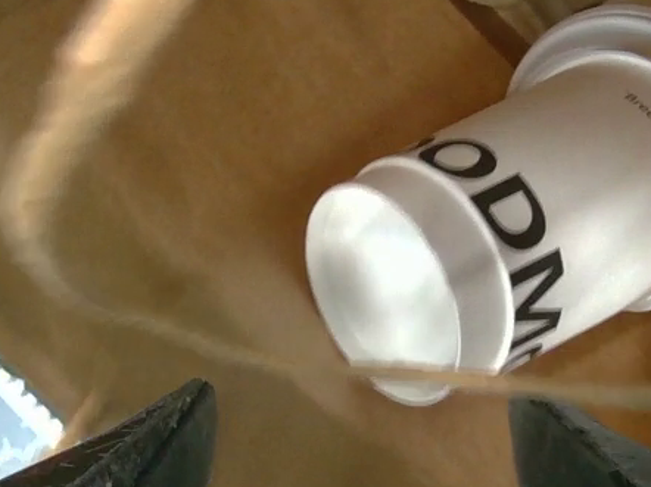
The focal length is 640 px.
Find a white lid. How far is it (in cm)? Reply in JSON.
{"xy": [402, 252], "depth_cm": 15.0}
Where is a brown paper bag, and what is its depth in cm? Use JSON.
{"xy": [329, 59], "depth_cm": 20.4}
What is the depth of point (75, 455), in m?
0.095
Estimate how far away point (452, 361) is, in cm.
15.3
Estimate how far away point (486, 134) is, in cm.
16.1
